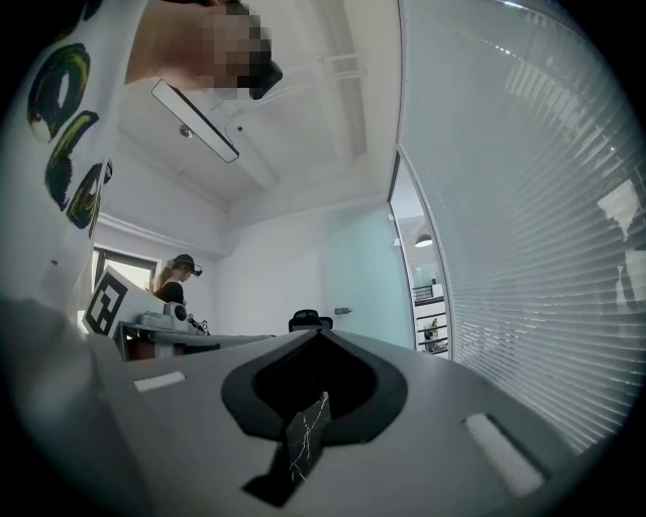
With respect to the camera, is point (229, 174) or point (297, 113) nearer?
point (297, 113)

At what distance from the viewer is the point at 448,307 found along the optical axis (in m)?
0.760

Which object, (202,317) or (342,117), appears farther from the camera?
(202,317)

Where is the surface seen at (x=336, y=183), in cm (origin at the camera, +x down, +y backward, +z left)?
(-115.2, -231.0, -22.1)

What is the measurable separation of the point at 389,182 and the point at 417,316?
178.3 centimetres

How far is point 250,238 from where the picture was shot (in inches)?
97.73

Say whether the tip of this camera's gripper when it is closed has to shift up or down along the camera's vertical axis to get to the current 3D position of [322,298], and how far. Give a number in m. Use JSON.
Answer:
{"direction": "down", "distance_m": 0.511}

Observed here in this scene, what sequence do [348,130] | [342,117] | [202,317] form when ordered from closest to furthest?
[342,117], [348,130], [202,317]

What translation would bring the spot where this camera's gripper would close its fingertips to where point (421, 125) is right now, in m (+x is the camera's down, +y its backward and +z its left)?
(-0.836, -0.551, -0.604)

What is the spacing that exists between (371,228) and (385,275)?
63.6 cm

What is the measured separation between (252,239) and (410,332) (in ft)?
8.835

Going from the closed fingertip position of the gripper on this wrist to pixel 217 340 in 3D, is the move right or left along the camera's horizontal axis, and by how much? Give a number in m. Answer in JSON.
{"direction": "left", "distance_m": 0.077}

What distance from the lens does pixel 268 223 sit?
2442 millimetres

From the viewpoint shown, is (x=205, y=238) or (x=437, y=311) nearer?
(x=437, y=311)

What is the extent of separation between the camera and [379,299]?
5.726 ft

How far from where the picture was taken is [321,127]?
1898 mm

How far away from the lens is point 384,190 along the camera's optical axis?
1.923 meters

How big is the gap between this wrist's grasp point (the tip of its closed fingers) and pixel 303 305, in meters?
1.974

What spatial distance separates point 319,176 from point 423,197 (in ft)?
6.364

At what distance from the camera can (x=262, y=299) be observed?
2.144 metres

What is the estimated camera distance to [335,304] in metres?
1.856

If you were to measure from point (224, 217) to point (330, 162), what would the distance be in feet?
7.836

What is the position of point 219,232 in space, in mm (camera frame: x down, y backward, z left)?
(-436, -2662, 2045)

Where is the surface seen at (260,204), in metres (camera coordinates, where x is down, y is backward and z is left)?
(-0.931, -2.624, 1.145)

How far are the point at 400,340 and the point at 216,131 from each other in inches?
122.91

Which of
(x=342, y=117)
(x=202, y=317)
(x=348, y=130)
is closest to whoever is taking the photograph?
(x=342, y=117)

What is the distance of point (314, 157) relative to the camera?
241.6 cm
